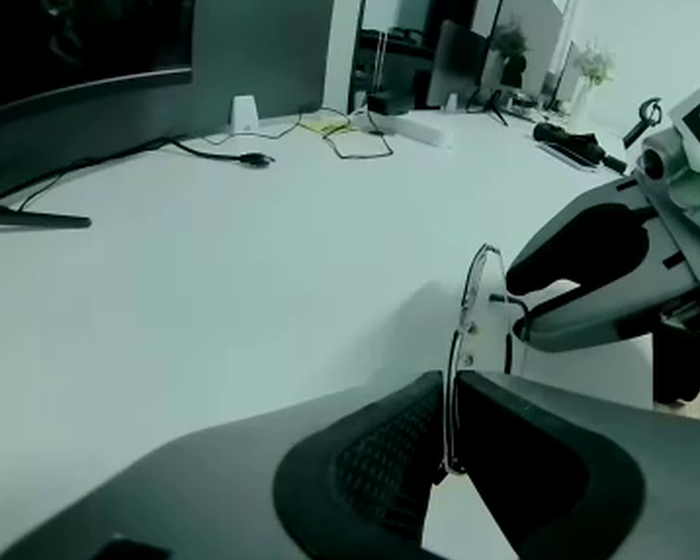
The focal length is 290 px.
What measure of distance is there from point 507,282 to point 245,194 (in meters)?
0.28

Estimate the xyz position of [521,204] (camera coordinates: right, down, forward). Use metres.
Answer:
(0.228, -0.100, 0.343)

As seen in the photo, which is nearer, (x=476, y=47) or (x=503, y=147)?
(x=503, y=147)

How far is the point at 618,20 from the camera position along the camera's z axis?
1.11m

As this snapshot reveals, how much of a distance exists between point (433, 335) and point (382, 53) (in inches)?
42.48

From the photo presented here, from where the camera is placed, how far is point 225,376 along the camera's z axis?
0.18 meters

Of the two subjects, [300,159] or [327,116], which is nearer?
[300,159]

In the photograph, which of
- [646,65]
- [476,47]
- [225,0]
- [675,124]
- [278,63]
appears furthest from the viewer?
[646,65]

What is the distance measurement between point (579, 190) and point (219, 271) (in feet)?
1.84

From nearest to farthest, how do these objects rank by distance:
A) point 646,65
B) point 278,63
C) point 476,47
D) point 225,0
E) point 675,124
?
point 675,124, point 225,0, point 278,63, point 476,47, point 646,65

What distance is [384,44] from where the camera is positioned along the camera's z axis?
0.83 m

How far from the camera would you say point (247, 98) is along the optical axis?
431mm

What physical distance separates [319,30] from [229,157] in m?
0.29

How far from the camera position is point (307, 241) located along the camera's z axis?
0.881ft

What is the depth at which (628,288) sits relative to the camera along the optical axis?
0.10m

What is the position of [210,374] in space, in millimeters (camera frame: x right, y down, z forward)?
(-83, 56, 178)

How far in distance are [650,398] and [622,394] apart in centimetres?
2.7

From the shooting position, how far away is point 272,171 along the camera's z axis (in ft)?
1.20

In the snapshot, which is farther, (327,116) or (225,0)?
(327,116)

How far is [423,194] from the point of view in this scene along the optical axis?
1.131 ft

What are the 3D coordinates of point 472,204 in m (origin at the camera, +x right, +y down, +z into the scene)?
(0.148, -0.093, 0.335)

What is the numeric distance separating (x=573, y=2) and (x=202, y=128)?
2.75 m

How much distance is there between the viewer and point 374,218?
300 mm
